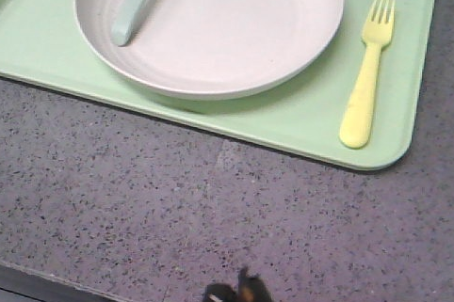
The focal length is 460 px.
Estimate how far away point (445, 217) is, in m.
0.320
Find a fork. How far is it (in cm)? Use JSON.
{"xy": [355, 129], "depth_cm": 34.5}
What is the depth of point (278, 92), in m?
0.371
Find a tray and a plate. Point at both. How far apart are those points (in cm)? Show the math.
Tray: at (24, 37), depth ≈ 40.4 cm
Plate: at (215, 38), depth ≈ 40.0 cm
Gap in the image plane ≈ 16.4 cm
Depth gap = 40.4 − 40.0 = 0.4 cm
Total distance = √(gap in the image plane² + depth gap²) = √(16.4² + 0.4²) = 16.4 cm
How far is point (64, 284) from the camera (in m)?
0.302
